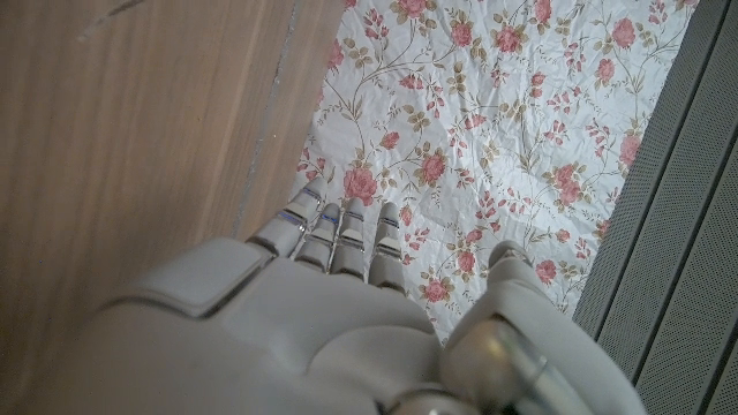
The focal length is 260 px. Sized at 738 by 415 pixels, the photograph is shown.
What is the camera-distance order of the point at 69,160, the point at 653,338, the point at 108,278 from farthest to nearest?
the point at 653,338 > the point at 108,278 > the point at 69,160

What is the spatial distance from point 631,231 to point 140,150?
173.5 centimetres

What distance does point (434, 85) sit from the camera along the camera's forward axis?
1.915ft

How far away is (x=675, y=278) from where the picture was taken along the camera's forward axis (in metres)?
1.08

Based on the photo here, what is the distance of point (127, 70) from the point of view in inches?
4.69

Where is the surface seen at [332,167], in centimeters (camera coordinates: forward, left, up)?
(57.2, 9.1, 10.1)

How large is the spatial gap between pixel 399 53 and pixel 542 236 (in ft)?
1.78

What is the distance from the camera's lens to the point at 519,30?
0.59m

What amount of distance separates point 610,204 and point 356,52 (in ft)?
2.42

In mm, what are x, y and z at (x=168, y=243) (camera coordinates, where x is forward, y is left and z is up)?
(190, 152, -19)

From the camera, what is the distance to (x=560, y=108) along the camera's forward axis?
629mm

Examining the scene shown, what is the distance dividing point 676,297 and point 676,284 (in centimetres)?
5.7

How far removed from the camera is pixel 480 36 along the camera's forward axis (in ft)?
1.91

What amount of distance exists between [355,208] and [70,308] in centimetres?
15.6

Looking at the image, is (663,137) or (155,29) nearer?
(155,29)

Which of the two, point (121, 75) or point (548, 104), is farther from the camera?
point (548, 104)

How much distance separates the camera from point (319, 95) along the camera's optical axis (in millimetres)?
544

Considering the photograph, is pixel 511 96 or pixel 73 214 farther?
pixel 511 96

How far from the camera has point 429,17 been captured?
564 mm

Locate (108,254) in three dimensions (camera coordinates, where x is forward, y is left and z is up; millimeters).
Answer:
(141, 145, -19)

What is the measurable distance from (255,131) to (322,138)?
0.954 feet

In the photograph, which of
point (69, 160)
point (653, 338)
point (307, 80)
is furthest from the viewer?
point (653, 338)

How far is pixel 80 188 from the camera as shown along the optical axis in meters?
0.12
